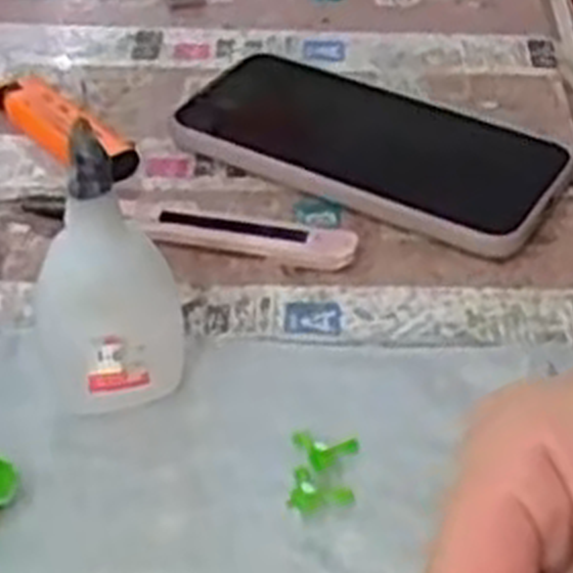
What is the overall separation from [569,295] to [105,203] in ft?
0.587

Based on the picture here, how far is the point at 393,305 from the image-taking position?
0.436m

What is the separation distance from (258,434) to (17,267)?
0.422ft

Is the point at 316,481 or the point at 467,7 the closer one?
the point at 316,481

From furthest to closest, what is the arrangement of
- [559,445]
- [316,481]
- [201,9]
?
[201,9], [316,481], [559,445]

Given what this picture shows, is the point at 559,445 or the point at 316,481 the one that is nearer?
the point at 559,445

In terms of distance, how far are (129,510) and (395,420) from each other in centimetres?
8.9

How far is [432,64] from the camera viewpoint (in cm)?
57.0

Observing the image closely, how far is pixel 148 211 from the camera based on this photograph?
1.546ft

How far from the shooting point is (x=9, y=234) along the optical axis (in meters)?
0.474

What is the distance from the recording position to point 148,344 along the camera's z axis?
388 millimetres

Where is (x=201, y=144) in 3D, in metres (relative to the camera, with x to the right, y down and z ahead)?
(-0.035, -0.060, 0.506)

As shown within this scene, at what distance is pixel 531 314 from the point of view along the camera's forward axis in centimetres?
43.2

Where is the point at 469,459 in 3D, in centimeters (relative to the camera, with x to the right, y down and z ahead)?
(3.3, 3.1, 21.3)

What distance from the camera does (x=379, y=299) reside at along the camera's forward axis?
43.9 centimetres

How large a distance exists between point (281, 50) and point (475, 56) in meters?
0.094

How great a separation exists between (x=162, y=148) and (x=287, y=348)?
0.140 meters

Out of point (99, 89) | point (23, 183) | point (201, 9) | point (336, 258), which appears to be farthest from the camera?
point (201, 9)

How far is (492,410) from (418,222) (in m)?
0.246

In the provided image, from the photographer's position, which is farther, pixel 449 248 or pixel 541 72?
pixel 541 72

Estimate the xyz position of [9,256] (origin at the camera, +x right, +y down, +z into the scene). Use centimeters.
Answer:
(-10.5, -1.1, 46.5)

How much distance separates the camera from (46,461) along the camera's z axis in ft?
1.253

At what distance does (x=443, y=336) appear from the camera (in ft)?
1.380
